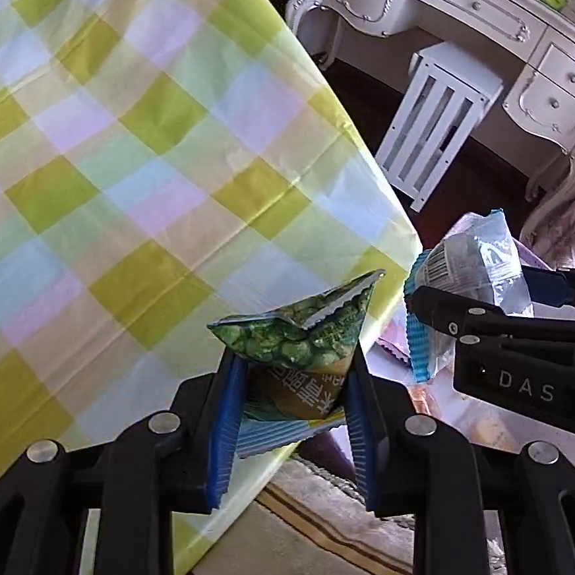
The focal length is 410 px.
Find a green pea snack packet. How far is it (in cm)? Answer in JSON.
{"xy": [297, 346], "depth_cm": 10.1}
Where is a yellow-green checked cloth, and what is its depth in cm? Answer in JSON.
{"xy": [85, 96], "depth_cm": 30.4}
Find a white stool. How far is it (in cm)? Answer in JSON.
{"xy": [451, 93], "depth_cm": 104.1}
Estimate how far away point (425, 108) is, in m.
1.11
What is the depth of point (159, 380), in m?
0.20
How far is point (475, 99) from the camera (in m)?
1.00
